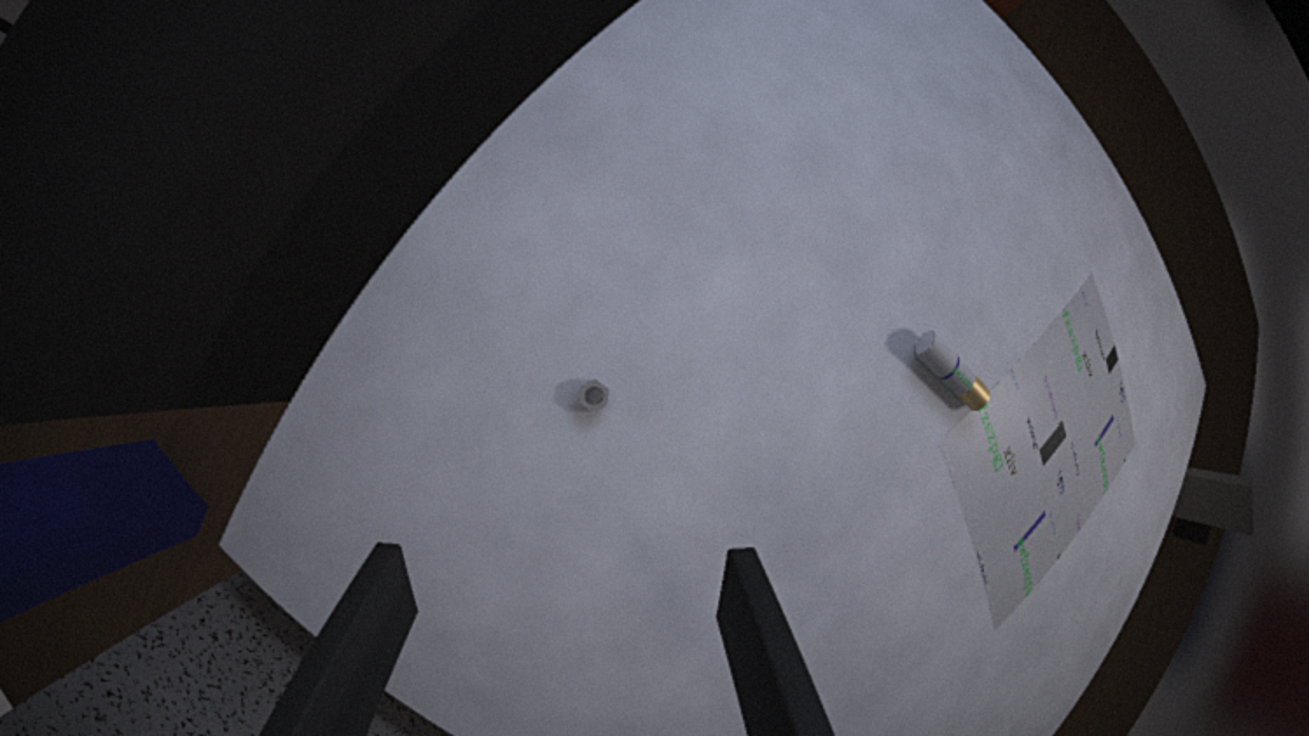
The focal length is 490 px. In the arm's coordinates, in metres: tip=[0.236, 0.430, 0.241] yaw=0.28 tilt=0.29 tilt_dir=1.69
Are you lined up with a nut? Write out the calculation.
Nut: at (595, 406)
Going straight down, the gripper lands at: (572, 464)
Gap right in the image ~ 0.013 m
Gap up in the image ~ 0.034 m
Image right, in the arm's axes = (cos(yaw), sin(yaw)) = (cos(0.28), sin(0.28)) = (0.961, 0.276)
Image up, in the arm's axes = (-sin(yaw), cos(yaw)) = (-0.276, 0.961)
Move = gap right * image right + gap up * image up = 0.013 * (0.961, 0.276) + 0.034 * (-0.276, 0.961) = (0.003, 0.036) m
Target = tip + move = (0.236, 0.430) + (0.003, 0.036) = (0.239, 0.466) m
Length of the move = sqrt(0.003**2 + 0.036**2) = 0.036 m
Lined up (within 0.02 m)? 0.036 >= 0.02, so no
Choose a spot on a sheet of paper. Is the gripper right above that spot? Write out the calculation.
Sheet of paper: at (1042, 451)
Going straight down, the gripper lands at: (572, 464)
Gap right in the image ~ 0.401 m
Gap up in the image ~ -0.007 m, after correcting for the viewing angle (in raw pixels, the point is above the landing spot)
Image right, in the arm's axes = (cos(yaw), sin(yaw)) = (cos(0.28), sin(0.28)) = (0.961, 0.276)
Image up, in the arm's axes = (-sin(yaw), cos(yaw)) = (-0.276, 0.961)
Move = gap right * image right + gap up * image up = 0.401 * (0.961, 0.276) + (-0.007) * (-0.276, 0.961) = (0.387, 0.104) m
Target = tip + move = (0.236, 0.430) + (0.387, 0.104) = (0.623, 0.534) m
Length of the move = sqrt(0.387**2 + 0.104**2) = 0.401 m
Lined up (within 0.02 m)? 0.401 >= 0.02, so no
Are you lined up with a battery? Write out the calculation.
Battery: at (951, 369)
Going straight down, the gripper lands at: (572, 464)
Gap right in the image ~ 0.253 m
Gap up in the image ~ 0.058 m
Image right, in the arm's axes = (cos(yaw), sin(yaw)) = (cos(0.28), sin(0.28)) = (0.961, 0.276)
Image up, in the arm's axes = (-sin(yaw), cos(yaw)) = (-0.276, 0.961)
Move = gap right * image right + gap up * image up = 0.253 * (0.961, 0.276) + 0.058 * (-0.276, 0.961) = (0.227, 0.126) m
Target = tip + move = (0.236, 0.430) + (0.227, 0.126) = (0.463, 0.556) m
Length of the move = sqrt(0.227**2 + 0.126**2) = 0.260 m
Lined up (within 0.02 m)? 0.260 >= 0.02, so no
